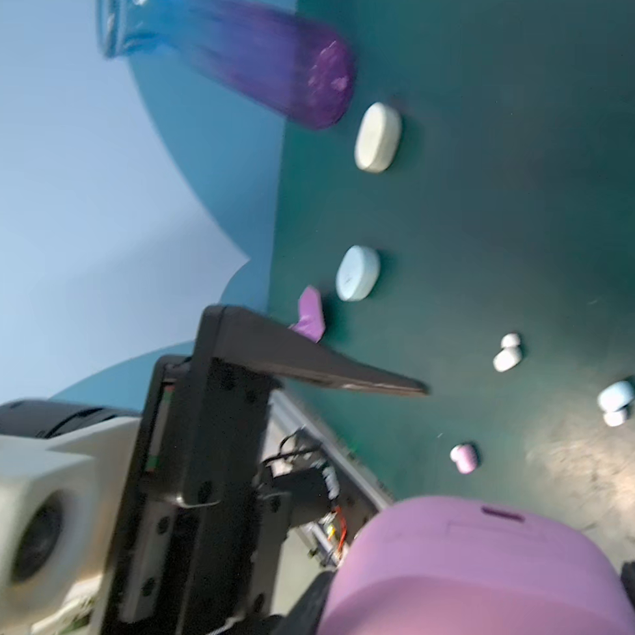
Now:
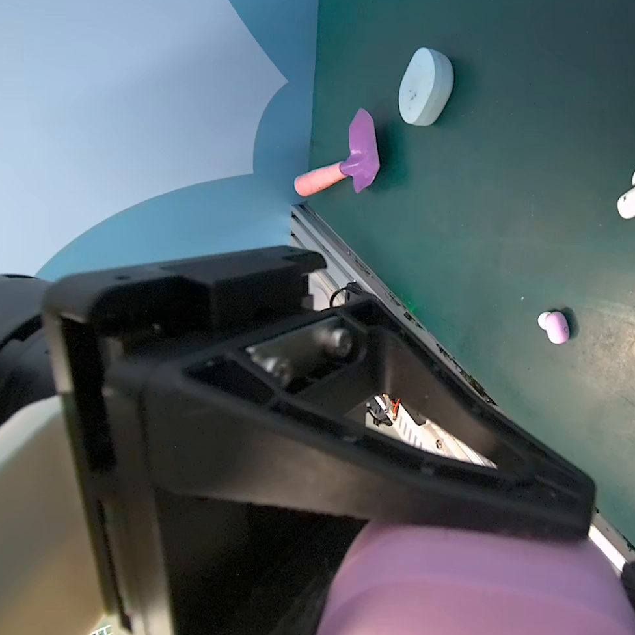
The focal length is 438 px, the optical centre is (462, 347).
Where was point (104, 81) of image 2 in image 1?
[86, 270]
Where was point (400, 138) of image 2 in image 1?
[340, 310]
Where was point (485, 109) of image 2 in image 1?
[402, 290]
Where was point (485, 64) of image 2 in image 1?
[400, 259]
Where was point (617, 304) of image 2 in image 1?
[506, 437]
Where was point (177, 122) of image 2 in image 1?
[148, 299]
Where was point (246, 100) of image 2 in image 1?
[211, 278]
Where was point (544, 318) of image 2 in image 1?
[455, 451]
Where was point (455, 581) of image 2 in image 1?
moved
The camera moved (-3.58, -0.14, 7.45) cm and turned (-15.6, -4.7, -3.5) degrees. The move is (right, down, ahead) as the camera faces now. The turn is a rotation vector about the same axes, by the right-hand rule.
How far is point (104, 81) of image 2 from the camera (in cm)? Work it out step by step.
Match in image 1: (86, 270)
Lens distortion: small, but non-square pixels can throw off triangulation
Depth ≈ 48.0 cm
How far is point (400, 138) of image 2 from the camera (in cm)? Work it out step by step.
Match in image 1: (340, 310)
Lens distortion: small, but non-square pixels can throw off triangulation
Depth ≈ 43.6 cm
